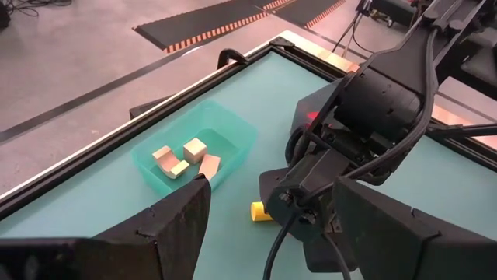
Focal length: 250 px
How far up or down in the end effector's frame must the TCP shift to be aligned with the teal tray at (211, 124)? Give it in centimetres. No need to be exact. Down by 9 cm
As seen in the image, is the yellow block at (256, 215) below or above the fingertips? Below
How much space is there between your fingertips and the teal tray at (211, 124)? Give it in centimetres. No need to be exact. 42 cm
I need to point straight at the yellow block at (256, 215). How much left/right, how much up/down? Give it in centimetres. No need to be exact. Left by 0 cm and down by 18 cm
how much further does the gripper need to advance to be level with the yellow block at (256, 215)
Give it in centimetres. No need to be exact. 23 cm
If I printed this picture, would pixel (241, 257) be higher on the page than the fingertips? No
